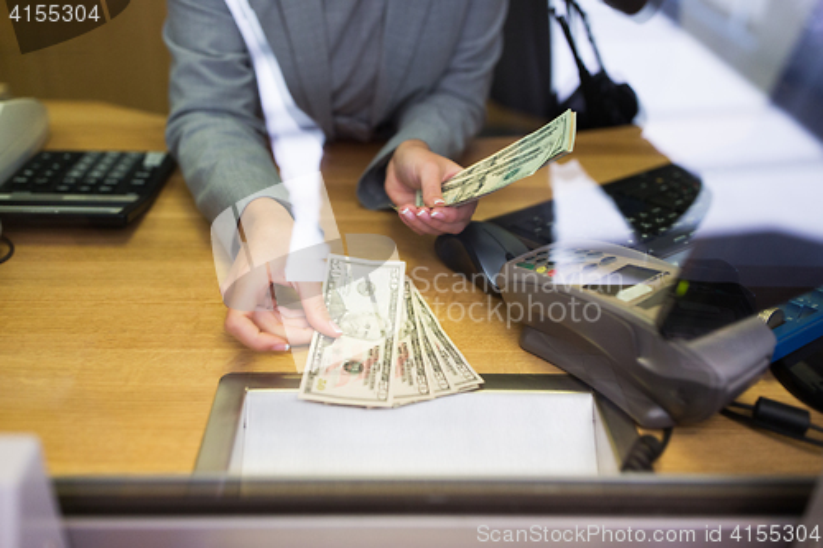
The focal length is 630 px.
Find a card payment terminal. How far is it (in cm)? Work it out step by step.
Position in the image: (626, 333)
Endpoints: (504, 267), (744, 389)
Size in pixels = sqrt((744 - 504)**2 + (389 - 267)**2) = 269 px
Actual size ~ 23.0 cm
Distance = focal length * actual size / size in pixels = 630 * 23.0 / 269 = 53.9 cm
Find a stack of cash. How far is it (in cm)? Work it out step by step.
Position in the image: (381, 341)
Endpoints: (323, 290), (448, 394)
Size in pixels = sqrt((448 - 323)**2 + (394 - 290)**2) = 163 px
Actual size ~ 15.1 cm
Distance = focal length * actual size / size in pixels = 630 * 15.1 / 163 = 58.4 cm
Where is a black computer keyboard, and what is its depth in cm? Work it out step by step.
Position in the image: (639, 206)
Endpoints: (489, 221), (708, 201)
Size in pixels = sqrt((708 - 489)**2 + (221 - 201)**2) = 220 px
Actual size ~ 26.2 cm
Distance = focal length * actual size / size in pixels = 630 * 26.2 / 220 = 75.0 cm
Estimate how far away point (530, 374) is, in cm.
57.2
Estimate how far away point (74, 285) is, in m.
0.67
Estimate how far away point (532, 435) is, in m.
0.52
